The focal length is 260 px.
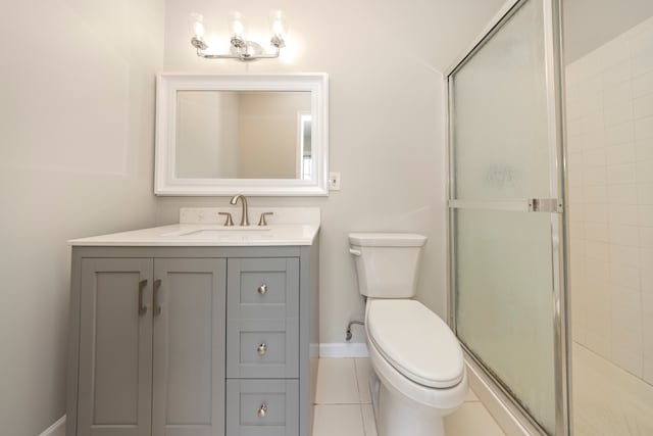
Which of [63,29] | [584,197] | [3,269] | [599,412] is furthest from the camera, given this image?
[584,197]

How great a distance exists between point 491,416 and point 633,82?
1.77 meters

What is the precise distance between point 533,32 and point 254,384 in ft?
5.13

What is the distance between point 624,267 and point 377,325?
4.70ft

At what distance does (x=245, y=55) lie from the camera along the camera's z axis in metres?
1.51

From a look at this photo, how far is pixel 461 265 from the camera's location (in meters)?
1.47

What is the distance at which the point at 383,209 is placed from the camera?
1.55 m

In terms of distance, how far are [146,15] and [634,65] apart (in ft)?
8.40

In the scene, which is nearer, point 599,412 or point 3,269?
point 3,269

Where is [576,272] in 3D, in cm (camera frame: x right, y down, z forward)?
(156, 34, 159)

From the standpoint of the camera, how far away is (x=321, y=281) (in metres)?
1.55

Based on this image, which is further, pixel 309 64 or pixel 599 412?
pixel 309 64

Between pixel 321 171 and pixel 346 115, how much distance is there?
373 millimetres

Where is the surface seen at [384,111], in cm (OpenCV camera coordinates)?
(35, -65, 156)

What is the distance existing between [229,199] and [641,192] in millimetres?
2172

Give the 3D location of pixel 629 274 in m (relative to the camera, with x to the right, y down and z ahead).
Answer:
(1.57, 0.29, 1.33)

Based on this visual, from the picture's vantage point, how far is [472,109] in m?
1.34

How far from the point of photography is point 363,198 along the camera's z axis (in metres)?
1.55

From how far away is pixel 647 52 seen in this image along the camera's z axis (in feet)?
4.06

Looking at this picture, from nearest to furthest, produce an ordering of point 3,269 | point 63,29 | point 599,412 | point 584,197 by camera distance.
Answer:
point 3,269 → point 63,29 → point 599,412 → point 584,197

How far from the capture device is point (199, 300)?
84 centimetres

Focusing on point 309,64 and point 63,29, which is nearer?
point 63,29

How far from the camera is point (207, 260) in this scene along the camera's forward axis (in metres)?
0.85
